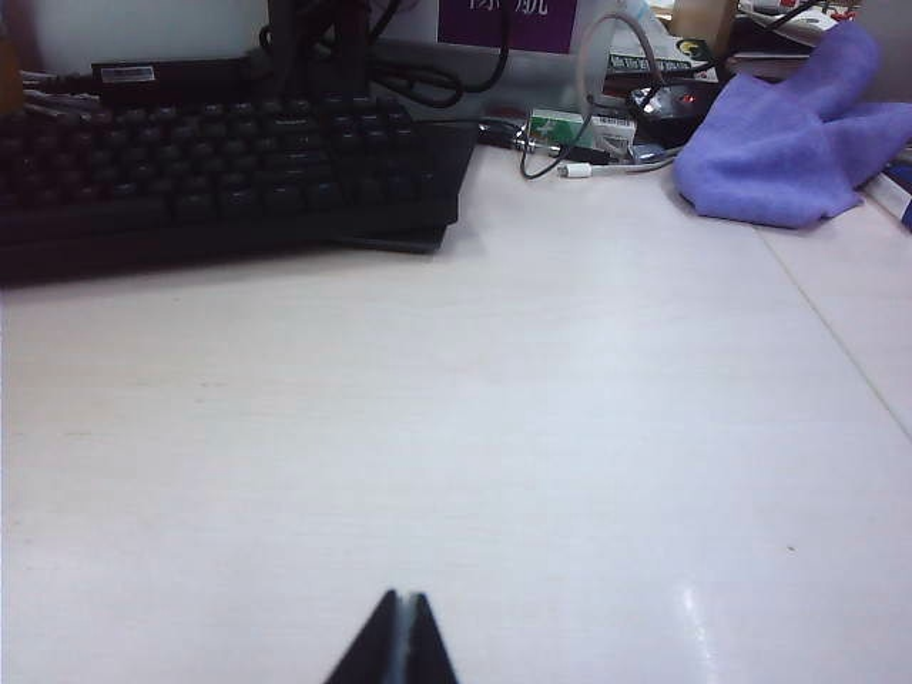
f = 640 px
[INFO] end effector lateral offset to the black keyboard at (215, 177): 143 millimetres to the left
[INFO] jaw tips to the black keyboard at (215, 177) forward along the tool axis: 317 millimetres
